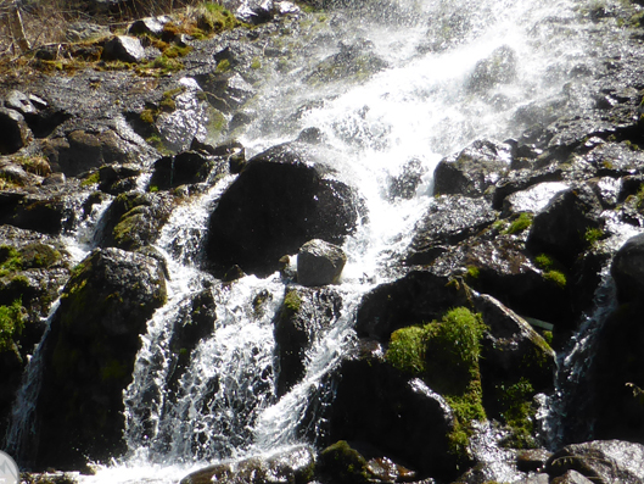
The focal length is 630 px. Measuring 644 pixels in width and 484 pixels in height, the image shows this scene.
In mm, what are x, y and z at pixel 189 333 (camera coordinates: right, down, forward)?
(-1507, 1040, 7275)

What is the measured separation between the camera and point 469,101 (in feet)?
41.5

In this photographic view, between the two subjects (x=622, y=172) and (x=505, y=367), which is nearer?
(x=505, y=367)

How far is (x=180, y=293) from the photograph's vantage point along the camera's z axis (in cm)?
804

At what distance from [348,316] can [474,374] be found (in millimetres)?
1633

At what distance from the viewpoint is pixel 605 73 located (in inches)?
440

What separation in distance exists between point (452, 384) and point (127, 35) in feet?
48.4

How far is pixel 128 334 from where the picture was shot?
24.0 feet

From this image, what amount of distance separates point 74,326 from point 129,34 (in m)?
12.5

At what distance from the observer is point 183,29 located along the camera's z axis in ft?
59.4

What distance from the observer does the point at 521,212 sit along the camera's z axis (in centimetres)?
766

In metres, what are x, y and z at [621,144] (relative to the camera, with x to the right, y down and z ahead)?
(4.09, -1.33, 8.45)

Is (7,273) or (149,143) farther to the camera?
(149,143)

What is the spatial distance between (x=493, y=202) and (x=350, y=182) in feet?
7.01

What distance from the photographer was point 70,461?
22.7ft

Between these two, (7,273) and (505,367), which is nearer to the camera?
(505,367)

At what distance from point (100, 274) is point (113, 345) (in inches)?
33.1

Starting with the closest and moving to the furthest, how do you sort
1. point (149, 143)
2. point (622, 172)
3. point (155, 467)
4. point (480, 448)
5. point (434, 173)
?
point (480, 448) < point (155, 467) < point (622, 172) < point (434, 173) < point (149, 143)

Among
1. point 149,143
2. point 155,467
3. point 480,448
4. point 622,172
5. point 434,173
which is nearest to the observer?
point 480,448

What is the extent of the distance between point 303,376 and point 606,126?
19.1ft

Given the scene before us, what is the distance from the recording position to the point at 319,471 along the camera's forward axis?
5.57 meters

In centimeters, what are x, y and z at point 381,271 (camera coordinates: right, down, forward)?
(78, 38, 817)

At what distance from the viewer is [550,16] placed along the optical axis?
48.1 feet
